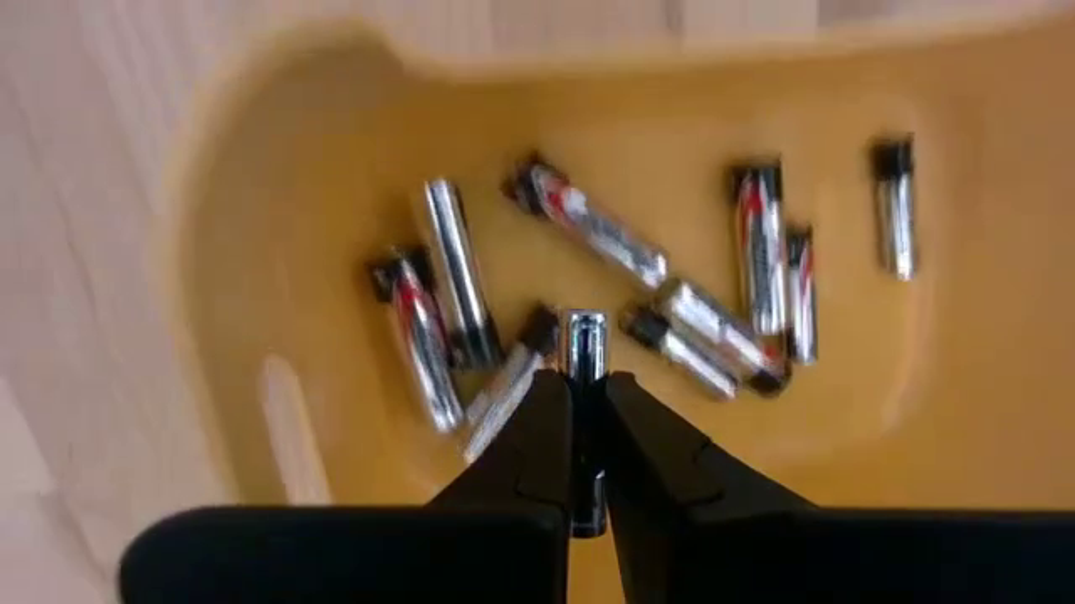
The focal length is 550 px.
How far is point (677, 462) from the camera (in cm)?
7.0
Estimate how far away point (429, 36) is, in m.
0.140
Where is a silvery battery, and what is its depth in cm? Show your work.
Position in the image: (400, 275)
Edge pixels: (394, 250), (449, 430)
Apparent span = √((449 − 394)² + (430 − 250)²) = 188 px
Actual span ≈ 5.4 cm
Depth = focal length × actual span / apparent span = 550 × 5.4 / 188 = 15.8 cm
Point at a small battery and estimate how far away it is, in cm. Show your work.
Position in the image: (891, 153)
Edge pixels: (891, 139), (899, 279)
Apparent span = √((899 − 891)² + (279 − 139)²) = 140 px
Actual span ≈ 4.6 cm
Depth = focal length × actual span / apparent span = 550 × 4.6 / 140 = 18.1 cm
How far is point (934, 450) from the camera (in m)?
0.167
